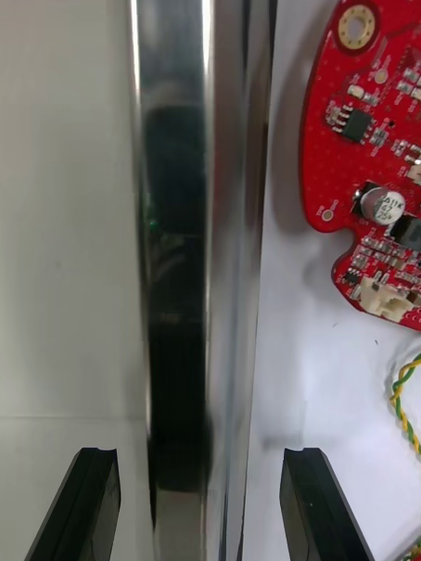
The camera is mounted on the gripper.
Input: Quick one: depth of point (157, 102)?
Output: about 4.8 cm
Input: Quick one: depth of point (400, 237)?
Output: about 7.2 cm
Input: Quick one: depth of point (416, 116)?
Output: about 6.6 cm
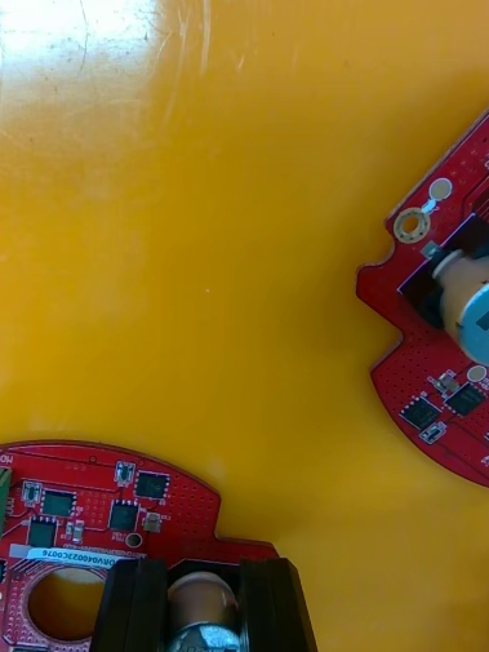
Input: Quick one: depth of the round red circuit board near (89, 515)?
Output: about 10.3 cm
Input: Quick one: depth of point (275, 607)?
Output: about 8.9 cm
Input: Quick one: depth of point (311, 252)?
Output: about 9.3 cm
